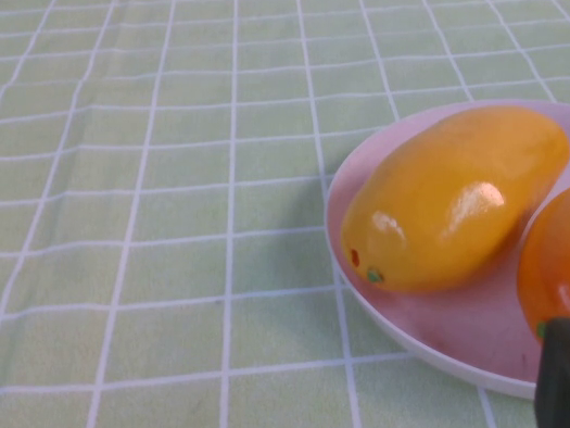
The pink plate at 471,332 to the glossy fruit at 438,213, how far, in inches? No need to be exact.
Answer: around 2 inches
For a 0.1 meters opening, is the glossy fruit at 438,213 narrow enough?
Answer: yes
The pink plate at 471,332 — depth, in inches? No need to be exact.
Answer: around 10 inches
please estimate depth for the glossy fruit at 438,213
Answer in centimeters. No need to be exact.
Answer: around 25 centimeters
